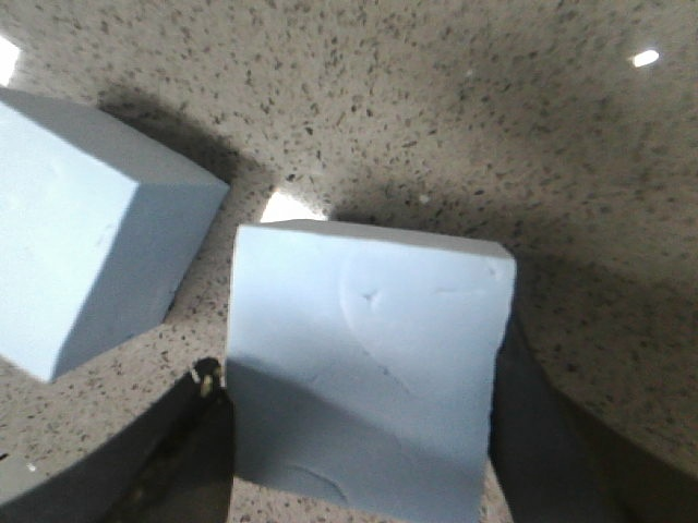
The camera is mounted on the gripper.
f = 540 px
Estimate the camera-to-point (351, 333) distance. about 11.5 centimetres
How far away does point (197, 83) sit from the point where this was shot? about 19.0 centimetres
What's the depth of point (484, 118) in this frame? about 17.4 centimetres
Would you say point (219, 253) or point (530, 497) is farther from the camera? point (219, 253)
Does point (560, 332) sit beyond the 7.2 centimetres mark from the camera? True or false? true
